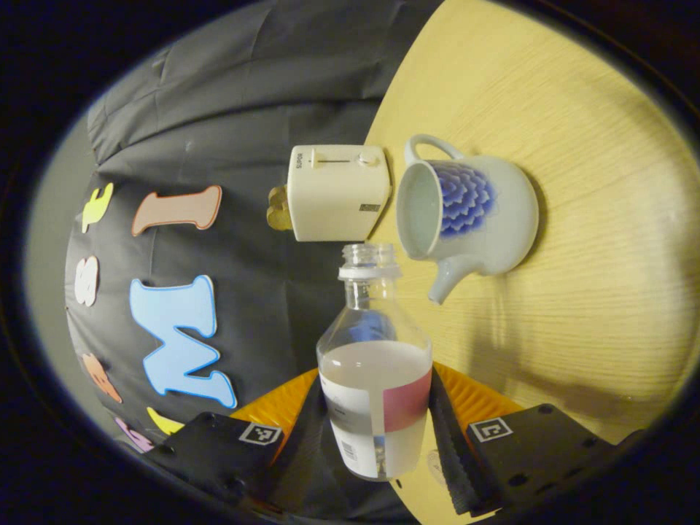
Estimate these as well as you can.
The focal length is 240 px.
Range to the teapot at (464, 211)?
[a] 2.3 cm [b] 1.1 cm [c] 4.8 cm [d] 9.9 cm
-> d
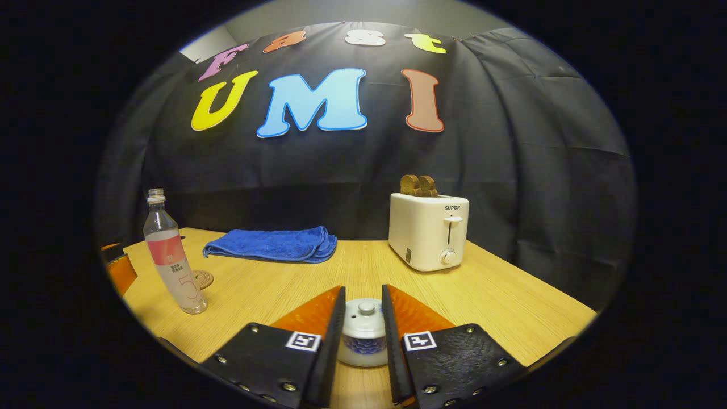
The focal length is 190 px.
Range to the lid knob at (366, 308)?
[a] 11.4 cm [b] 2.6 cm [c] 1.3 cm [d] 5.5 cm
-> a
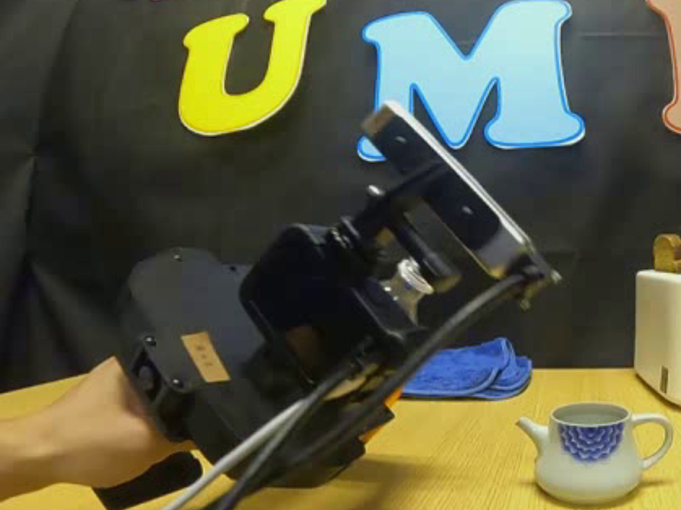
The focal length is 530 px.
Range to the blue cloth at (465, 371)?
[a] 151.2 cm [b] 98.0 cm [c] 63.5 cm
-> c
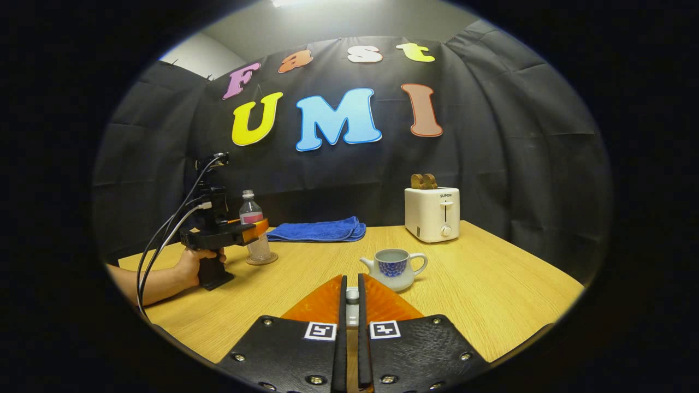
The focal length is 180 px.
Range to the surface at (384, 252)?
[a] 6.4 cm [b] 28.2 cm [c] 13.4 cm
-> b
